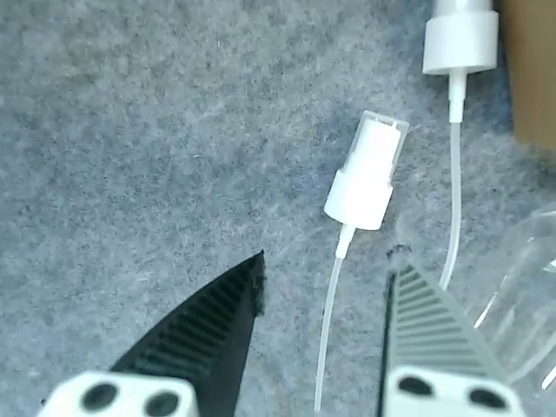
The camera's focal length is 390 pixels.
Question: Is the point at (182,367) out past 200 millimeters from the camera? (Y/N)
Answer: N

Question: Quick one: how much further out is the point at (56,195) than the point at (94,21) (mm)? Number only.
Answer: 25

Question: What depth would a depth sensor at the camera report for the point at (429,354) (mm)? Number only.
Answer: 86

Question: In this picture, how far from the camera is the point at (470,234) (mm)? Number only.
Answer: 162

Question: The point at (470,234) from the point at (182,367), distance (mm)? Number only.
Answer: 128

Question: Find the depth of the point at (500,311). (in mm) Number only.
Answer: 170

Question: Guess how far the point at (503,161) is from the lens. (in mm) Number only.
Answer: 152

